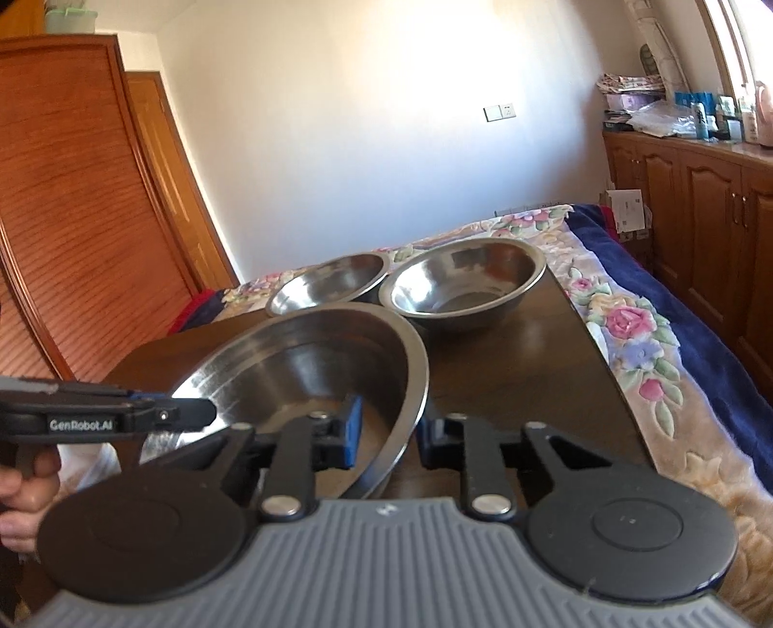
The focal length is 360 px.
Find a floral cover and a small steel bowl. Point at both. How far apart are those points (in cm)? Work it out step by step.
Floral cover: pixel (658, 376), depth ≈ 43.9 cm
Small steel bowl: pixel (460, 286), depth ≈ 29.6 cm
Offset in the image plane ≈ 38.0 cm
Depth offset = 43.9 − 29.6 = 14.3 cm
Total distance = √(offset in the image plane² + depth offset²) = √(38.0² + 14.3²) = 40.6 cm
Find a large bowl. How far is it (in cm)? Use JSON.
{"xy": [293, 365], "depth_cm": 19.7}
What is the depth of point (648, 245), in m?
1.344
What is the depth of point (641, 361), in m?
0.479
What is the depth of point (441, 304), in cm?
29.6
